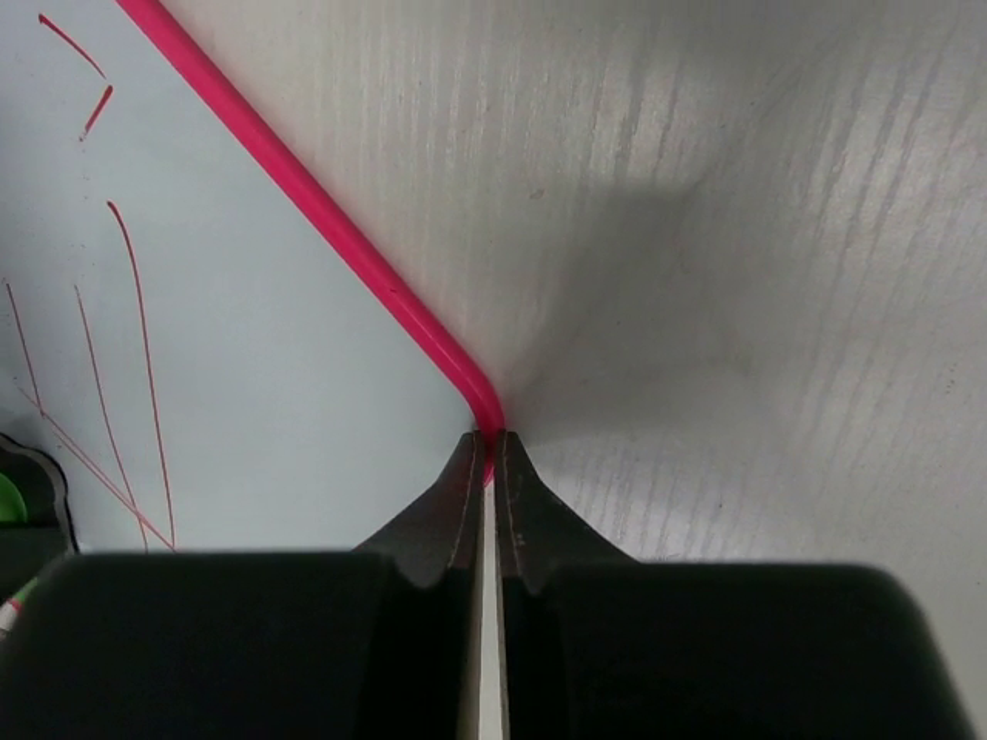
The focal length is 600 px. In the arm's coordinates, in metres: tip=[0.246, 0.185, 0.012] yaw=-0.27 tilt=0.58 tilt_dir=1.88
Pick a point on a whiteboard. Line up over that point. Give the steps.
Whiteboard: pixel (224, 393)
Where the gripper would land: (493, 443)
Offset right in the image ~ -0.084 m
Offset up in the image ~ 0.002 m
Image right, in the arm's axes = (cos(yaw), sin(yaw)) = (cos(-0.27), sin(-0.27)) = (0.964, -0.267)
Image up, in the arm's axes = (-sin(yaw), cos(yaw)) = (0.267, 0.964)
Move = offset right * image right + offset up * image up = -0.084 * (0.964, -0.267) + 0.002 * (0.267, 0.964) = (-0.080, 0.024) m
Goal = tip + move = (0.246, 0.185) + (-0.080, 0.024) = (0.166, 0.209) m
Length of the move = sqrt((-0.080)**2 + 0.024**2) = 0.084 m
Lined up to begin with (within 0.02 m)? 0.084 >= 0.02, so no
